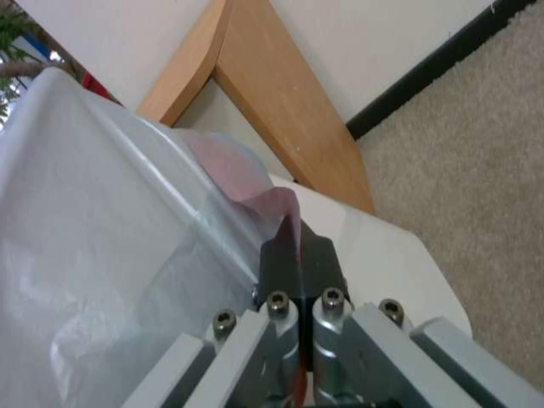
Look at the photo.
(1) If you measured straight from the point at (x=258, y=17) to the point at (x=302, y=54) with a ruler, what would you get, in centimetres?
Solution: That's roughly 18.0 cm.
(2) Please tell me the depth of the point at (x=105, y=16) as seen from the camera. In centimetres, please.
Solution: Roughly 59.8 cm.
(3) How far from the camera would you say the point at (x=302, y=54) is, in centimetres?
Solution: 61.4 cm from the camera.
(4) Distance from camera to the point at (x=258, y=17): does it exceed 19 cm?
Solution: Yes
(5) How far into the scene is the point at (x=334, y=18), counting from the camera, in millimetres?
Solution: I'd say 602 mm.
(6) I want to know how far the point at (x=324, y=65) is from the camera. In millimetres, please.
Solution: Looks like 659 mm.
